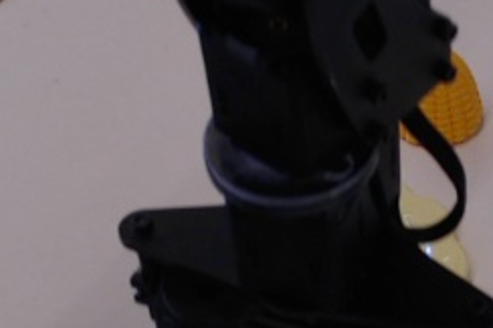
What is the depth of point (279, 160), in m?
0.267
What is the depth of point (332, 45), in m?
0.235
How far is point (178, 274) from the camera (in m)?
0.326
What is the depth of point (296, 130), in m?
0.256
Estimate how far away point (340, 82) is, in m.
0.243
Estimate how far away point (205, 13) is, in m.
0.254
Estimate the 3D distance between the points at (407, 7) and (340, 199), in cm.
4.6
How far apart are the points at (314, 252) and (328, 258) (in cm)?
0.4
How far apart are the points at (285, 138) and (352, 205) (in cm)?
3.4
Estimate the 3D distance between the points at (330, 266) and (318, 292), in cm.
1.2
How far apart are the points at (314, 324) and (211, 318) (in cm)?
3.0
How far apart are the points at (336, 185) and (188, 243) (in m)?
0.066
